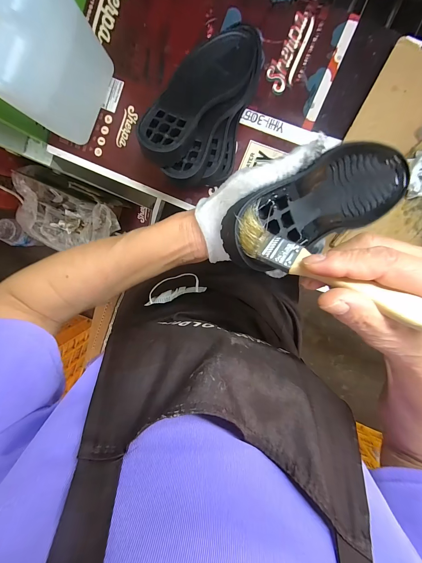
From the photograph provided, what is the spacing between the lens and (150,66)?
1.235 feet

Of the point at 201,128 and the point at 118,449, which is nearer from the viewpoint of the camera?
the point at 118,449

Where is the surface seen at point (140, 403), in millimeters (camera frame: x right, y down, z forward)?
(-49, 85, 176)

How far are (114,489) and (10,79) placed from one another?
1.196 feet

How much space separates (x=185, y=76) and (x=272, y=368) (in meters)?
0.364

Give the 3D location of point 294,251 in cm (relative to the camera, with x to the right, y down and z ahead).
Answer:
(5.7, -2.0, 17.0)

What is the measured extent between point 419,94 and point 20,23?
1.554 ft

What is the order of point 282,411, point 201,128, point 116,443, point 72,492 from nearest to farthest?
point 72,492, point 116,443, point 282,411, point 201,128

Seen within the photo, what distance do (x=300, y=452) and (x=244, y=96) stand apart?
0.405 meters

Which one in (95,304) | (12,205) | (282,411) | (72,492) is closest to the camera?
(72,492)

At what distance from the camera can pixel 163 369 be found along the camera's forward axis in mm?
191

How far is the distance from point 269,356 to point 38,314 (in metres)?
0.226

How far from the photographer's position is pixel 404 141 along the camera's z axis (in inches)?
13.82

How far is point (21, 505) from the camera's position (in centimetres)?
12.3

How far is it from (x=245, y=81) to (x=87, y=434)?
41.2 centimetres

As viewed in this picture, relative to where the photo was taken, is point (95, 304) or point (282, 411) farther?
point (95, 304)

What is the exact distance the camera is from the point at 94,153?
400 millimetres

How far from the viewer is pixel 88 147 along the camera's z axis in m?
0.397

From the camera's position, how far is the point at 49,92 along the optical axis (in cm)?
28.6

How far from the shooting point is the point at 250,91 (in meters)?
0.352

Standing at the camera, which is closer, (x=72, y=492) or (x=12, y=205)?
(x=72, y=492)

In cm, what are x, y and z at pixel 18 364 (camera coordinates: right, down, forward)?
(-14.9, 6.4, 19.5)

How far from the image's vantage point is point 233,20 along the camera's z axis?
35.8 centimetres
